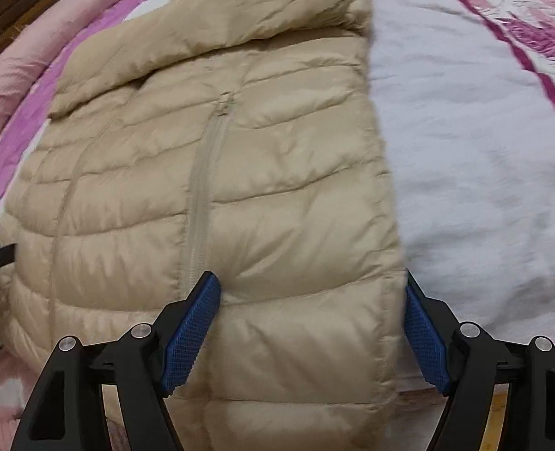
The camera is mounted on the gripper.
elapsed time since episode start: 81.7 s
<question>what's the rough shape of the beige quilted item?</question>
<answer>It's roughly rectangular, with puffy horizontal sections.</answer>
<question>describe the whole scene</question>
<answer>A puffy beige garment is laid out on white fabric with magenta patterning, and pinkish fabric shows at the left. Two black gripper fingers with blue tips reach in from the bottom, one over the garment and one by its right edge.</answer>
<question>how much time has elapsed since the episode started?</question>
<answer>81.7 s</answer>
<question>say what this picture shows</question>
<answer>A beige quilted garment, apparently folded, lies on white and magenta fabric with blue-tipped gripper fingers at the bottom of the frame.</answer>
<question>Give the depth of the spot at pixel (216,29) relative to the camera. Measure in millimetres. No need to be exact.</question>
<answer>about 201 mm</answer>
